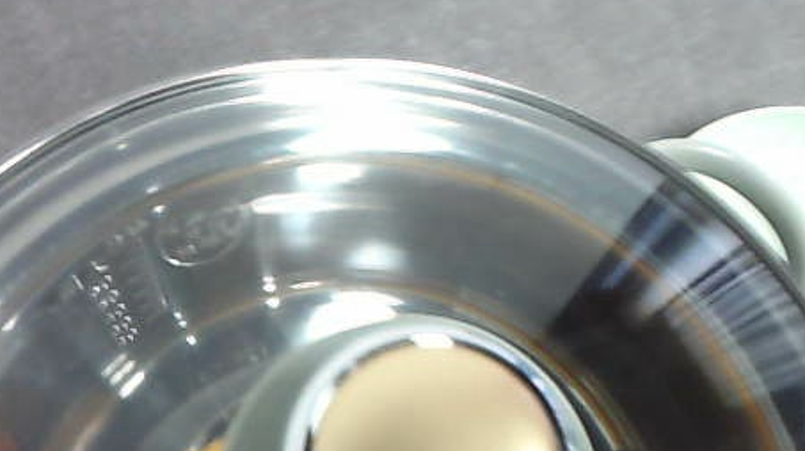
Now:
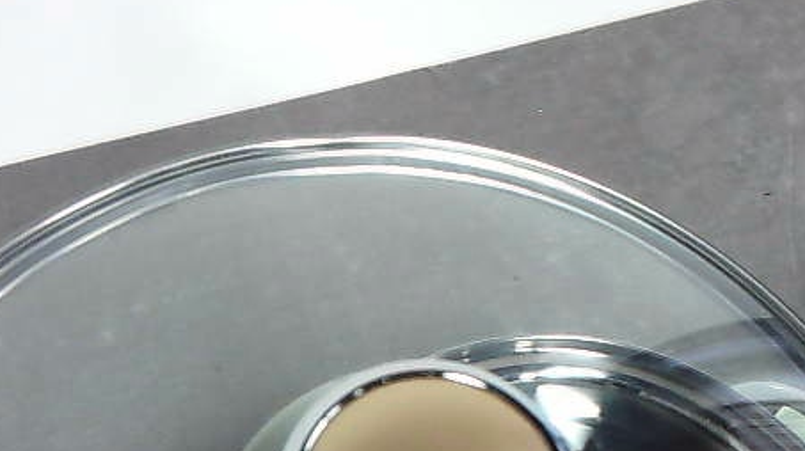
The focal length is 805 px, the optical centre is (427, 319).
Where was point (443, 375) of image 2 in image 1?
moved
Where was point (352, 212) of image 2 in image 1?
out of view
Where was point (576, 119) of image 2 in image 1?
out of view
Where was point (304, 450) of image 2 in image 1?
moved
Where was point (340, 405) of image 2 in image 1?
moved
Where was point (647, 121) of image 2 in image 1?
out of view
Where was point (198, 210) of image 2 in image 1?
out of view
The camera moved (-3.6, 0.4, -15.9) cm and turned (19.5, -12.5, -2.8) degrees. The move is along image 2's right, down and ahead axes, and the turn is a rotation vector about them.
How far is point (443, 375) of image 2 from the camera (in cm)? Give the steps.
Match in image 1: it moved, so can't triangulate
Depth ≈ 11.5 cm
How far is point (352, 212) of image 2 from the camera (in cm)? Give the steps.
Match in image 1: out of view, so can't triangulate
Depth ≈ 19.2 cm
